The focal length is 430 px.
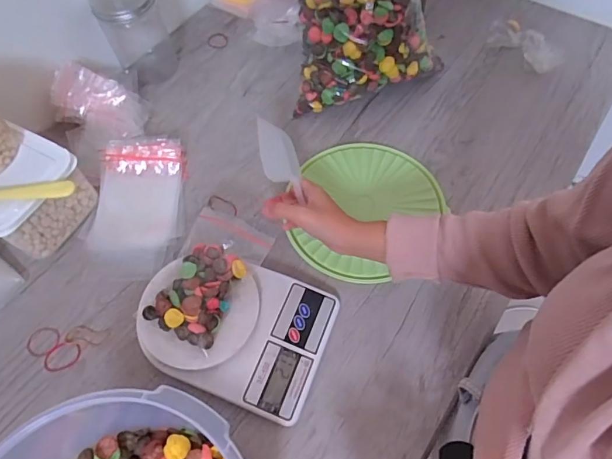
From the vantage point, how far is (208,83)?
27.69 inches

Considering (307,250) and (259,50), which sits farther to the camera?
(259,50)

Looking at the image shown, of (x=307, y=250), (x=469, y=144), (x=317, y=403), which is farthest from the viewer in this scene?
(x=469, y=144)

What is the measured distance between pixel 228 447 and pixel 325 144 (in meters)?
0.453

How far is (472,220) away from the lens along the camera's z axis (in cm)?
41.5

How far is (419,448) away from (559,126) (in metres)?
0.508

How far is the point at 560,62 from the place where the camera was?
2.229 ft

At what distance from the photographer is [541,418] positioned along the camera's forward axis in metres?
0.225

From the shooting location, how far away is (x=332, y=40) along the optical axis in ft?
1.873

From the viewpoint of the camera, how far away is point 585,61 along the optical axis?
741mm

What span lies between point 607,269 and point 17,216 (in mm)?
548

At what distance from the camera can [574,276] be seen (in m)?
0.263

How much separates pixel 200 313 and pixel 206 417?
0.556 ft

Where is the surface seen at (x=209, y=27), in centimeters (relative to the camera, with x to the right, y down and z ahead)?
(-17.2, -36.0, 77.6)

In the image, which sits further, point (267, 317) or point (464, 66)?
point (464, 66)

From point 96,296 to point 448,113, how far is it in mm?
553

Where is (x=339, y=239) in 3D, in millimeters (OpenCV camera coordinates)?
(36, 11, 459)

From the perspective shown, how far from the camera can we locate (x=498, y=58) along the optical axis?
0.720 meters

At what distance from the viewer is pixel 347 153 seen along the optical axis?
619 mm

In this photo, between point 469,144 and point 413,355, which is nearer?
point 413,355

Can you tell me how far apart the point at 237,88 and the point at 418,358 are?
488 mm

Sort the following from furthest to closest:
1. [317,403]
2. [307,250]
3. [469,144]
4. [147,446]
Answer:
[469,144] → [307,250] → [317,403] → [147,446]

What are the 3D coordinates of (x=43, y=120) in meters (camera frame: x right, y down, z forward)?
(-0.390, -0.161, 0.648)
